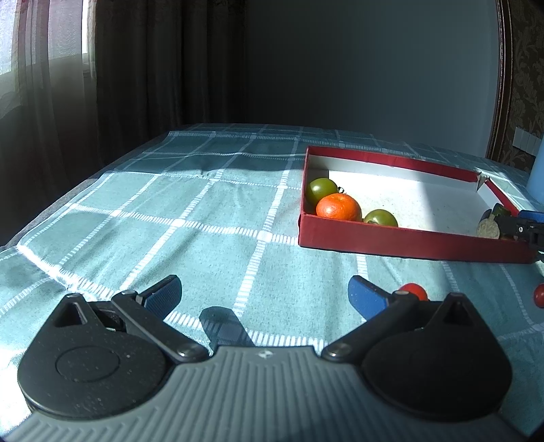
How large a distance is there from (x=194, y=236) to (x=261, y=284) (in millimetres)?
85

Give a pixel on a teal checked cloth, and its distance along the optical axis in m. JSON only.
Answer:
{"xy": [190, 218], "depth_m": 0.257}

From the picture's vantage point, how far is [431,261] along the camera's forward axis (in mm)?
200

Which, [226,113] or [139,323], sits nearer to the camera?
[139,323]

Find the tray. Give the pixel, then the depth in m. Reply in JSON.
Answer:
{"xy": [407, 239], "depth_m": 0.193}

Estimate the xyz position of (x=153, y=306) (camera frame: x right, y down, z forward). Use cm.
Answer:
(-5.1, 4.1, 10.2)

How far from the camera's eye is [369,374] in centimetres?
4.8

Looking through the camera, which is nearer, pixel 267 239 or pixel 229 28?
pixel 267 239

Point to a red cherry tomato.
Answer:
[413, 292]

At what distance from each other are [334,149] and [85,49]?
2.475 feet

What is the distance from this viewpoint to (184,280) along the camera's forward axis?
18.6cm

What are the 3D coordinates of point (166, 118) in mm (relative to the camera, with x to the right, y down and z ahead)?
(-342, -338, 783)

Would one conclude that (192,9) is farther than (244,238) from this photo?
Yes

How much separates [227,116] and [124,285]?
1.137 m

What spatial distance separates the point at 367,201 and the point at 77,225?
1.154 feet

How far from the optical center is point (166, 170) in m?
0.364

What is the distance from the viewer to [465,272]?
0.605 feet

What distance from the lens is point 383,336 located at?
0.219ft

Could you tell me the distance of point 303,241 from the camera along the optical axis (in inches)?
8.55

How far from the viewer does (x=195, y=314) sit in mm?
158
